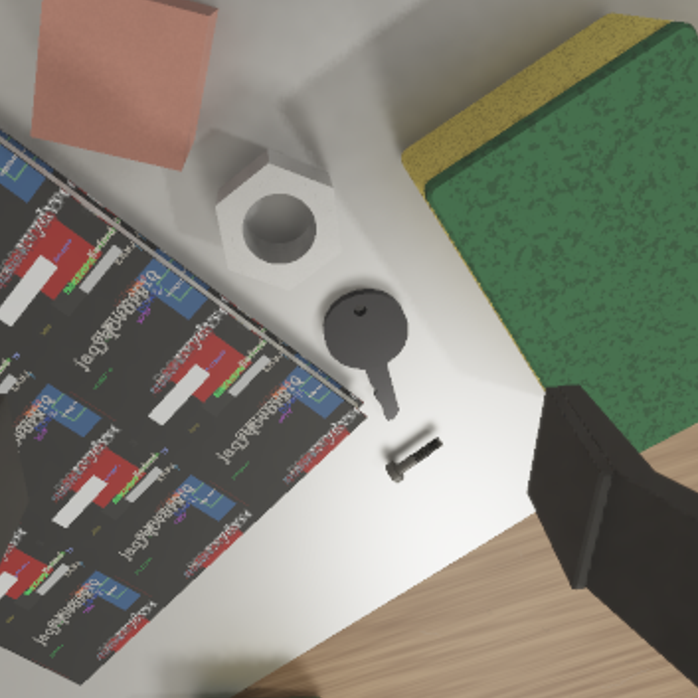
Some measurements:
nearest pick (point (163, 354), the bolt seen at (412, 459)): point (163, 354)
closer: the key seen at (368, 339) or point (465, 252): point (465, 252)
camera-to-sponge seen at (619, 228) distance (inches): 7.1
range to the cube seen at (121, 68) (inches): 6.1
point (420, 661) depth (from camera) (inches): 12.2
